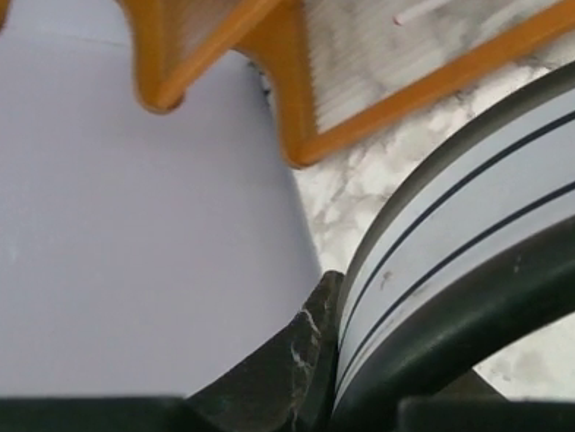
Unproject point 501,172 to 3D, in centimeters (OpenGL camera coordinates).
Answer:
(2.8, 0.6, -8.0)

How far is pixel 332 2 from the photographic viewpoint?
0.61 meters

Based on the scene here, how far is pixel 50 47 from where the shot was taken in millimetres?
689

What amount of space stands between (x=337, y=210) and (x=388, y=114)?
0.429ft

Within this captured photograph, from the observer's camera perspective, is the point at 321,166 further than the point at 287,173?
No

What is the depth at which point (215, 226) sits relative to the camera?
0.67 meters

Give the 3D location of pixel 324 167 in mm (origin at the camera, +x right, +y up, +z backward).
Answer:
(38, 47, -626)

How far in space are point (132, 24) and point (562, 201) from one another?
0.55m

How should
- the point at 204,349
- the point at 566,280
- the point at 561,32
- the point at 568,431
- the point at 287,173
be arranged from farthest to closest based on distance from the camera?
the point at 287,173
the point at 204,349
the point at 561,32
the point at 566,280
the point at 568,431

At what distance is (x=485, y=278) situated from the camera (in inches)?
2.74

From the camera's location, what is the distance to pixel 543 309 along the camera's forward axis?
66mm

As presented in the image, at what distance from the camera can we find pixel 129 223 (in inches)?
24.76

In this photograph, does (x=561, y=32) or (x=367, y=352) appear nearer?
(x=367, y=352)

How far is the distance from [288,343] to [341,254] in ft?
1.65

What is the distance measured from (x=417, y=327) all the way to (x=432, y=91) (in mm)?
410

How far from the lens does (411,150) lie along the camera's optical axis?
512 millimetres

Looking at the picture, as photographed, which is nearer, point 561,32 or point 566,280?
point 566,280

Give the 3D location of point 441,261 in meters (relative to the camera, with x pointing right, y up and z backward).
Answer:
(0.019, -0.006, -0.078)

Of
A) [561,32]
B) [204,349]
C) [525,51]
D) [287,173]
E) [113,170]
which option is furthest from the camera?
[287,173]

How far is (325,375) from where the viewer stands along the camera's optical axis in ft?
0.28

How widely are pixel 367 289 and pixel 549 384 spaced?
355 millimetres

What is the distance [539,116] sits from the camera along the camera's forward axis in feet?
0.27
